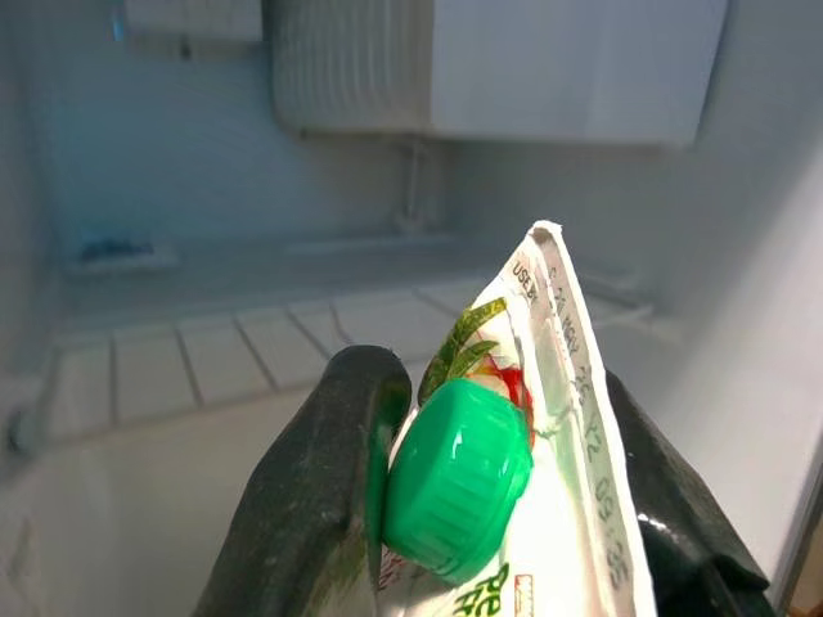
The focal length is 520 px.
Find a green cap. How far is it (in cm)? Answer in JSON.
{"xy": [461, 469], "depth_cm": 6.9}
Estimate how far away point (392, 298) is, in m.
0.337
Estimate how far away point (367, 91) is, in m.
0.261
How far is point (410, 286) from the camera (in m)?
0.359
